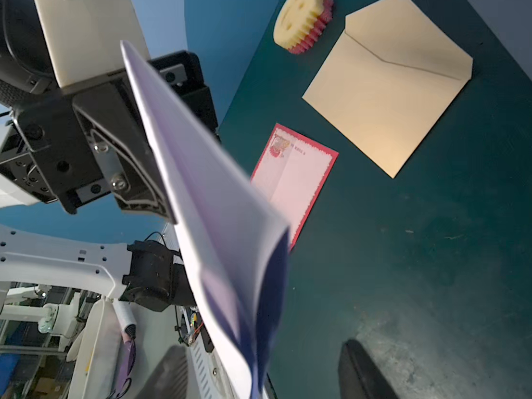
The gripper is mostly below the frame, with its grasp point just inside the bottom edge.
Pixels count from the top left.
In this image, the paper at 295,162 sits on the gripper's right.
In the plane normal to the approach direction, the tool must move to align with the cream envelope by 0.160 m to the right and 0.026 m up.
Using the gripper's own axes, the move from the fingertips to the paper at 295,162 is 0.059 m to the right, 0.100 m down and 0.370 m forward.
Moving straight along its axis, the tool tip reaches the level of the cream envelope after 0.322 m.
